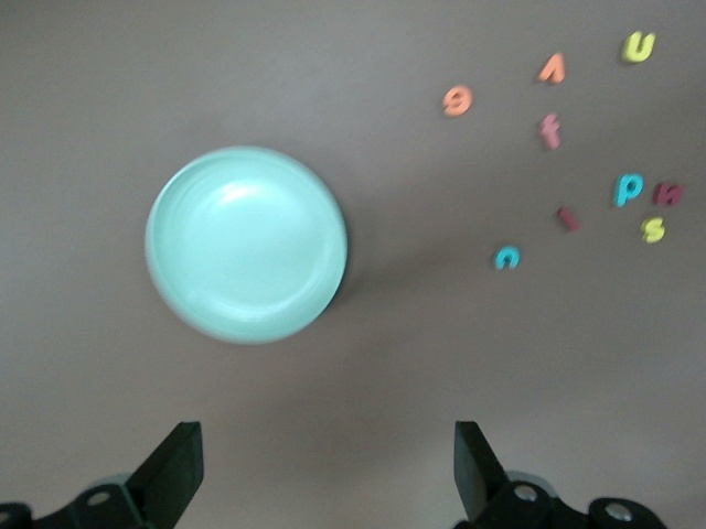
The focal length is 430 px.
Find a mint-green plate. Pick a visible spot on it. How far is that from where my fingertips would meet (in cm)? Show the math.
Where the fingertips would meet: at (329, 430), depth: about 16.4 cm
Mint-green plate: at (246, 245), depth: about 44.6 cm
Ahead = object depth - fingertip depth = 44.6 - 16.4 = 28.2 cm
Right of the fingertips: about -10.4 cm
Down from the fingertips: about -8.7 cm
Distance = sqrt(ahead^2 + right^2 + down^2) = sqrt(28.2^2 + (-10.4)^2 + (-8.7)^2) = 31.3 cm
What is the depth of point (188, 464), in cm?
13.7
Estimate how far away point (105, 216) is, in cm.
43.7
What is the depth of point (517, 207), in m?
0.455
